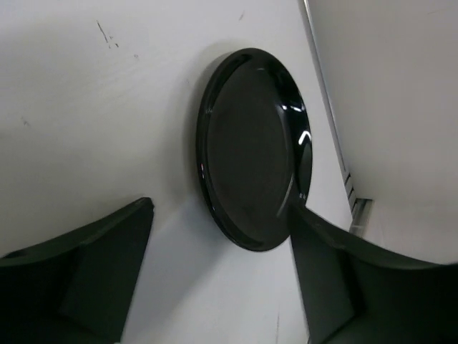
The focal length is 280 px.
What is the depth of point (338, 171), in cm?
37.5
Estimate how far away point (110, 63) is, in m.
0.14
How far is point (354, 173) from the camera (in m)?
0.49
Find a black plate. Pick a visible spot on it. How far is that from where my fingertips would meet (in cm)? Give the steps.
Where the fingertips would meet: pixel (217, 206), depth ~ 14.9 cm
Black plate: pixel (253, 140), depth ~ 21.8 cm
Forward = object depth - fingertip depth = 21.8 - 14.9 = 6.9 cm
Right of the fingertips ~ 2.5 cm
Down from the fingertips ~ -4.3 cm
Total distance = sqrt(forward**2 + right**2 + down**2) = sqrt(6.9**2 + 2.5**2 + (-4.3)**2) = 8.5 cm
